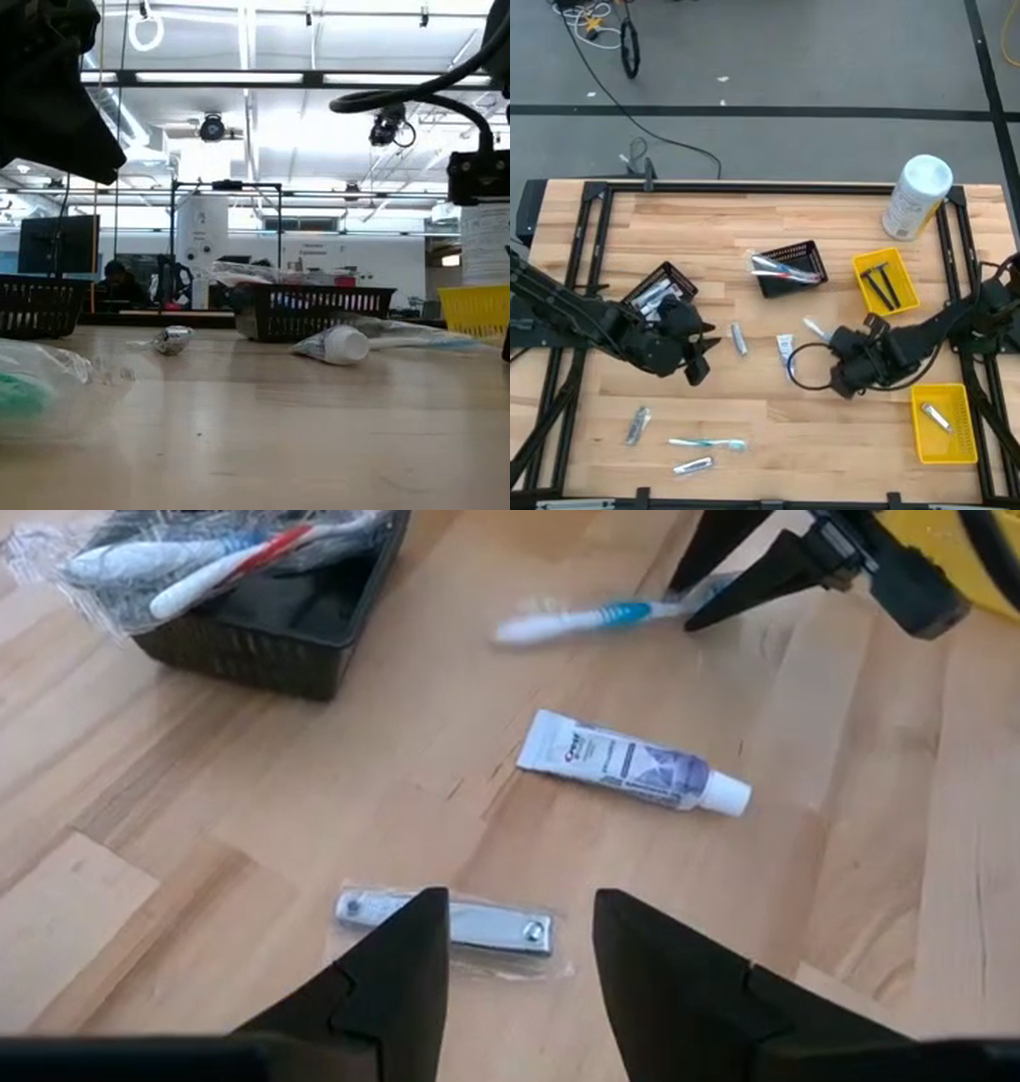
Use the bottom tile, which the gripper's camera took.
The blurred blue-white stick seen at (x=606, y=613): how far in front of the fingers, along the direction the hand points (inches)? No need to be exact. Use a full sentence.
Along the gripper's pointing direction, the blurred blue-white stick seen at (x=606, y=613) lies ahead of the fingertips by 10 inches.
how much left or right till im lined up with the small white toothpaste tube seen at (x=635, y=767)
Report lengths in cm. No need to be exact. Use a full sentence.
Laterally, the small white toothpaste tube seen at (x=635, y=767) lies away from the gripper tips by 6 centimetres right.
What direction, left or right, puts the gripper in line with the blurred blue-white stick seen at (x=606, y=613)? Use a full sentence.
With the gripper as reference, the blurred blue-white stick seen at (x=606, y=613) sits to the right.
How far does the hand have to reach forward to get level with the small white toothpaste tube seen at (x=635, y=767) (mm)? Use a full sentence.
Along where the gripper points, the separation between its tips and the small white toothpaste tube seen at (x=635, y=767) is 164 millimetres.
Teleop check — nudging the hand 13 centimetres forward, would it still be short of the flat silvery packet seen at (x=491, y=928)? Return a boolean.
False
